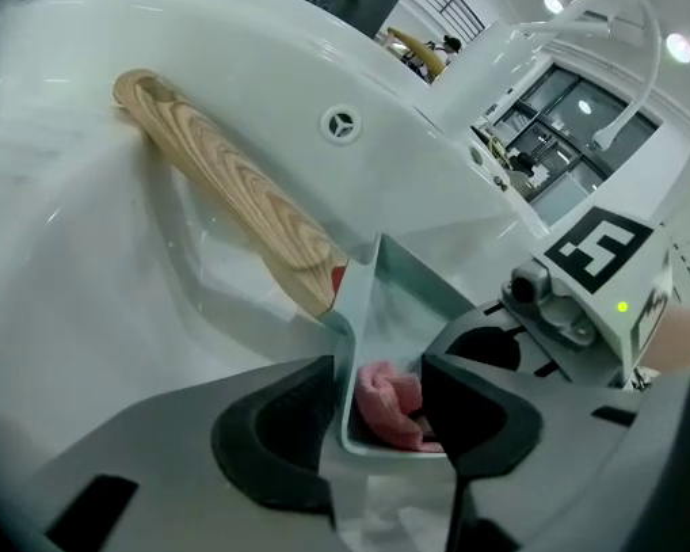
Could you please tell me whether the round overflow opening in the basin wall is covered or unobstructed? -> It is unobstructed, with nothing covering it.
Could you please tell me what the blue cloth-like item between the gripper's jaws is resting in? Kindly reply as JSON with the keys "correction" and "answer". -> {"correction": "The cloth-like item is pink, not blue.", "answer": "It is resting in a pale green-grey pan."}
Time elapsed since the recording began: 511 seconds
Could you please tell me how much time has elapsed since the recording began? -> 511 seconds
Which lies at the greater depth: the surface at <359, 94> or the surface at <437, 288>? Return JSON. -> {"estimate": "surface at <437, 288>"}
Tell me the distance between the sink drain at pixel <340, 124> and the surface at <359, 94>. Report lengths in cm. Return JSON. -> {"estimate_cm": 2.4}
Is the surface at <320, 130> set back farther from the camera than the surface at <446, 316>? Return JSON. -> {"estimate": false}
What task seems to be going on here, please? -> Someone or something seems to be washing a piece of cookware in a sink.
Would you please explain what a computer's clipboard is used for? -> It temporarily holds copied or cut data so that it can be pasted elsewhere.
